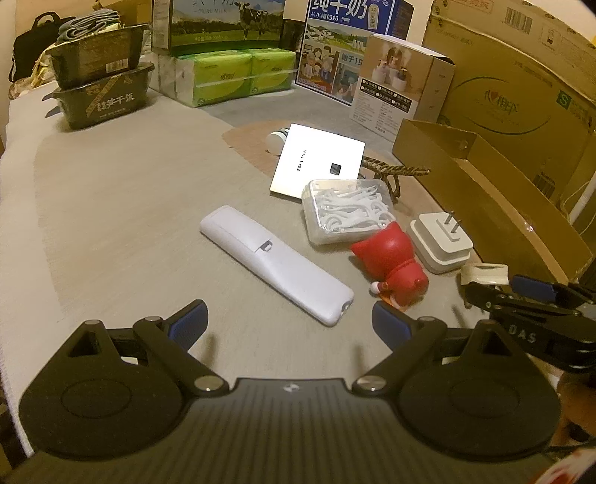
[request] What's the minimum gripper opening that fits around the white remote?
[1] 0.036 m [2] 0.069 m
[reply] 1
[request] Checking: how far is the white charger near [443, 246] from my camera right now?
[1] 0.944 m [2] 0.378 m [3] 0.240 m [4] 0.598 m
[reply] 3
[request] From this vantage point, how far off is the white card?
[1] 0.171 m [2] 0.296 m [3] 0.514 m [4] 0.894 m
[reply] 2
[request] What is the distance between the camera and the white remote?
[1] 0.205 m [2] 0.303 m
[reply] 1
